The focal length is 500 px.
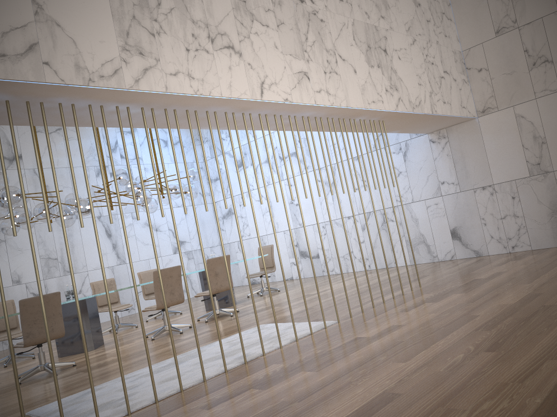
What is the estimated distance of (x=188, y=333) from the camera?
7.18 m

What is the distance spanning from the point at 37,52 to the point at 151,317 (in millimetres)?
7244

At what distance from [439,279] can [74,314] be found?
5.50m

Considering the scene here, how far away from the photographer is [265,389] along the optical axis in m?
3.71

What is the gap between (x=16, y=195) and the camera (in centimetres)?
713

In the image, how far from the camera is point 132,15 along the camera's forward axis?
4.15m

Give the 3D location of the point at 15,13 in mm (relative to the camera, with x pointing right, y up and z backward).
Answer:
(-1834, 1367, -3460)

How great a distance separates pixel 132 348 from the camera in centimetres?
691

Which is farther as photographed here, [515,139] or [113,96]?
[515,139]

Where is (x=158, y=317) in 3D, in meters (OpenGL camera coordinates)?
(-2.46, -2.24, -10.18)

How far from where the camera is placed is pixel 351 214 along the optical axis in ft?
36.5

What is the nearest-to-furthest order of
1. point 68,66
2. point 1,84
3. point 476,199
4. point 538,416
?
point 538,416
point 1,84
point 68,66
point 476,199

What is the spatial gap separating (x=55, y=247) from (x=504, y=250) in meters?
9.36

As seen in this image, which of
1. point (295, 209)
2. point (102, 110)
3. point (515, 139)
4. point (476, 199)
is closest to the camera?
point (102, 110)

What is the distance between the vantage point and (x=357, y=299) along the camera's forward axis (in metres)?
7.09

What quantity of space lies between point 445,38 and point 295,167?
15.5 feet

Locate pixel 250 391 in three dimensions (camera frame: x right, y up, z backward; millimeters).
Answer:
(-211, -1375, -3742)

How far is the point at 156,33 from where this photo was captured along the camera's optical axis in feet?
14.1

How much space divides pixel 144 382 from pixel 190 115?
2.64 m

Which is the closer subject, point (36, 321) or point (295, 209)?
point (36, 321)

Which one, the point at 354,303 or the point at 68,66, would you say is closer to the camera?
the point at 68,66

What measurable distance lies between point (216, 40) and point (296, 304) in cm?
449

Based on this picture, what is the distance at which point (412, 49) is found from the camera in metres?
7.68
